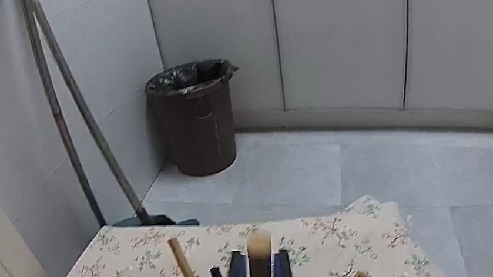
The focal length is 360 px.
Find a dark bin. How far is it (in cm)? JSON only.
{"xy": [189, 98], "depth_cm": 94.8}
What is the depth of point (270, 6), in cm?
100.3
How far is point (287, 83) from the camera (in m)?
1.158
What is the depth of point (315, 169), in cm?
108.7
